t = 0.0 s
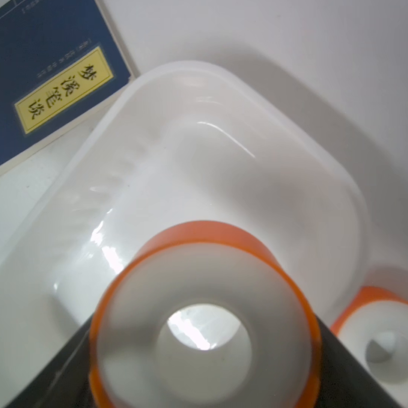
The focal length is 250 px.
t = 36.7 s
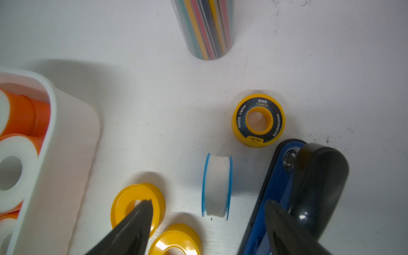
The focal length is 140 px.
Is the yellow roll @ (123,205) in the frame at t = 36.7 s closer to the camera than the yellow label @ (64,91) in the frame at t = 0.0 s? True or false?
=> true
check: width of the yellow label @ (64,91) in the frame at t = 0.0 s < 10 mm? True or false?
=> false
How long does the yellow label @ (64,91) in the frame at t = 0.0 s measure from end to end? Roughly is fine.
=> 91 mm
